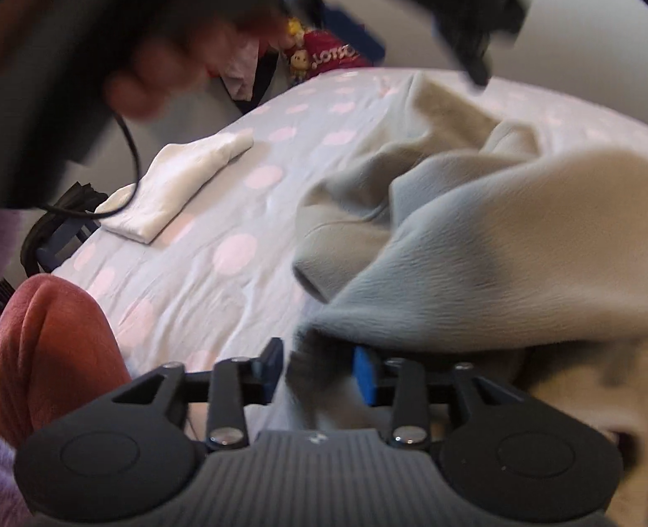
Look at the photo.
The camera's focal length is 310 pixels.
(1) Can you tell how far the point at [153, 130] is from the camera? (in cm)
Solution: 121.3cm.
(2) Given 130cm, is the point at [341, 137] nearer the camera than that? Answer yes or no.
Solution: Yes.
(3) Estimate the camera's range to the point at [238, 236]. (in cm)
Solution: 42.6cm.
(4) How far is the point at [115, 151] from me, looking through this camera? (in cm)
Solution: 107.4cm.
